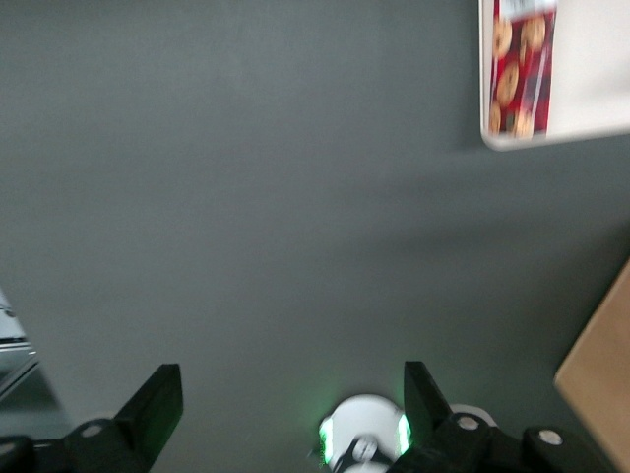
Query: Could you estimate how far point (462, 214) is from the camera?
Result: 60.8 cm.
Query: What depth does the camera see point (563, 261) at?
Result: 62.5 cm.
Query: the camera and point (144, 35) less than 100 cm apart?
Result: Yes.
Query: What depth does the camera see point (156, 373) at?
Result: 13.4 cm.
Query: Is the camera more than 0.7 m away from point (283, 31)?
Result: No.
